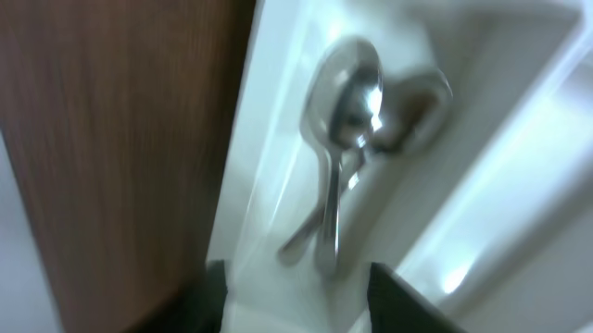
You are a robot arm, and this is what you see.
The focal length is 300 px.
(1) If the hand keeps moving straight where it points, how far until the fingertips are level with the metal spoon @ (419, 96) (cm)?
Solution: 9.5 cm.
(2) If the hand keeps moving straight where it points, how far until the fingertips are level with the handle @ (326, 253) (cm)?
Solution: 12.4 cm.
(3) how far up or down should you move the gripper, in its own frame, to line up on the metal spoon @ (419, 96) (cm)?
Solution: Up by 3.7 cm.
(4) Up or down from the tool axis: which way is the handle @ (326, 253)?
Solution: Down.
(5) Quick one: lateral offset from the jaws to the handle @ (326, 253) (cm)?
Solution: Right by 2.6 cm.
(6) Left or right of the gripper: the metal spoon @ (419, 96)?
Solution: Right.
